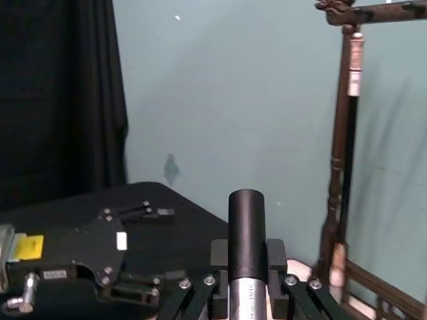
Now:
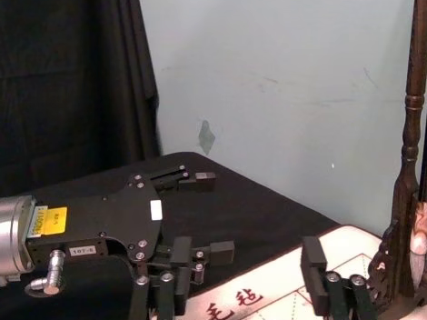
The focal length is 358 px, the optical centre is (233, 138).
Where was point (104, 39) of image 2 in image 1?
[80, 70]
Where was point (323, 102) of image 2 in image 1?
[275, 149]
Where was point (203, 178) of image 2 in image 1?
[164, 214]
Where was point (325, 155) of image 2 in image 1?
[274, 195]
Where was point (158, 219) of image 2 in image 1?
[123, 249]
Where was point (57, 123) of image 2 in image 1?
[26, 146]
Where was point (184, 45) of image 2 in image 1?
[156, 84]
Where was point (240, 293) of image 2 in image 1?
hidden
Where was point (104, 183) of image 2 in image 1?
[70, 209]
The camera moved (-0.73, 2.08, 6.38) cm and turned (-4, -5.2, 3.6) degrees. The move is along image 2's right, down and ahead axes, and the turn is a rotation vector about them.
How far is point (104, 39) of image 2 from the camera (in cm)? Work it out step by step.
Match in image 1: (80, 70)
Lens distortion: small
Without the rotation = (80, 70) rotated by (4, 5.2, -3.6) degrees = (111, 55)
Shift in y = 55 - 39 = 16 px
Pixels from centre = 55 - 138 = -83 px
Depth = (focal length * move down - pixels from centre * move ahead) / shift = (358 * 2.08 - (-83) * 6.38) / 16 = (744.64 - (-529.54)) / 16 = 1274.18 / 16 = 79.6 cm
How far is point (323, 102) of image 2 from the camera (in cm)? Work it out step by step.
Match in image 1: (275, 149)
Lens distortion: small
Without the rotation = (275, 149) rotated by (4, 5.2, -3.6) degrees = (308, 120)
Shift in y = 120 - 102 = 18 px
Pixels from centre = 120 - 138 = -18 px
Depth = (focal length * move down - pixels from centre * move ahead) / shift = (358 * 2.08 - (-18) * 6.38) / 18 = (744.64 - (-114.84)) / 18 = 859.48 / 18 = 47.7 cm
